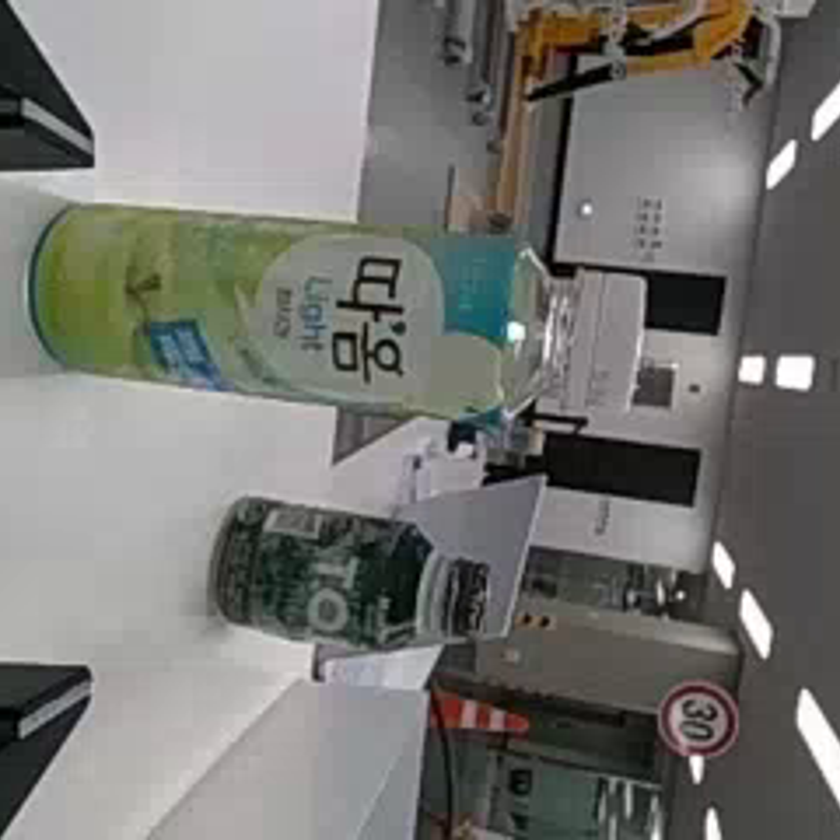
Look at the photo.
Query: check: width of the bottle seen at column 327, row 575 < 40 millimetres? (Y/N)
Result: N
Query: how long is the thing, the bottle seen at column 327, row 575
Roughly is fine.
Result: 131 millimetres
